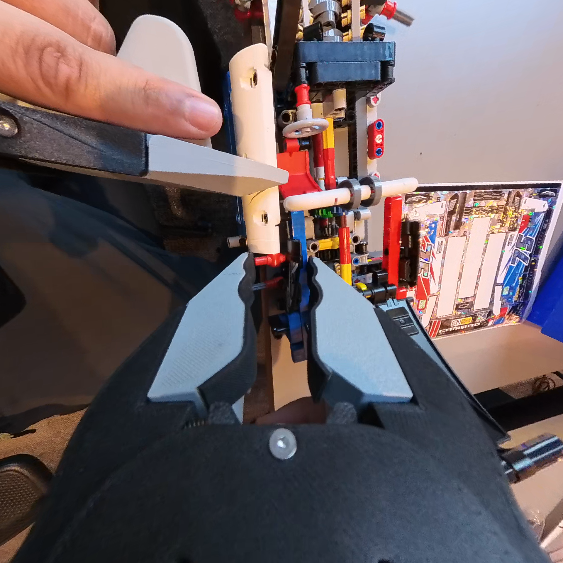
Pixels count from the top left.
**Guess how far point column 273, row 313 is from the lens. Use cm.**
17.9 centimeters.

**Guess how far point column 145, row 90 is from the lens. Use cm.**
8.4 centimeters.

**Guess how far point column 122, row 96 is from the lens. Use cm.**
8.3 centimeters.

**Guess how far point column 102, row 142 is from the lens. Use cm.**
8.2 centimeters.

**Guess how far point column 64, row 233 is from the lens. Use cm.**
25.1 centimeters.

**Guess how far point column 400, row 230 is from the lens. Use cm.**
15.2 centimeters.

